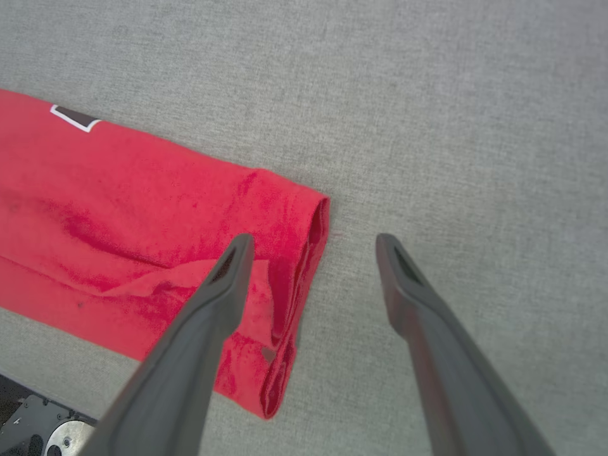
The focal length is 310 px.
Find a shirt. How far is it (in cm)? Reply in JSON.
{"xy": [98, 202], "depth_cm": 17.5}
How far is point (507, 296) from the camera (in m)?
0.15
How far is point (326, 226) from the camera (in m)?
0.16
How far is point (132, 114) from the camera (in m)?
0.19
